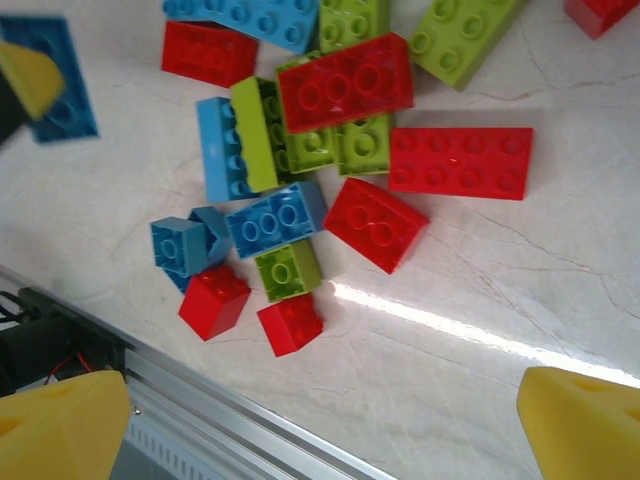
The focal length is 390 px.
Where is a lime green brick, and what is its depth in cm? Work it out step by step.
Pixel: (290, 272)
Endpoints: (262, 280), (316, 262)
Size in the image = sqrt((316 - 262)**2 + (280 - 262)**2) = 57 px
Actual size ~ 3.7 cm
Depth = focal length * actual size / size in the image = 390 * 3.7 / 57 = 25.3 cm
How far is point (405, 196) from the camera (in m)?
0.218
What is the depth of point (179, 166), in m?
0.307
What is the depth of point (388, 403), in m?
0.247
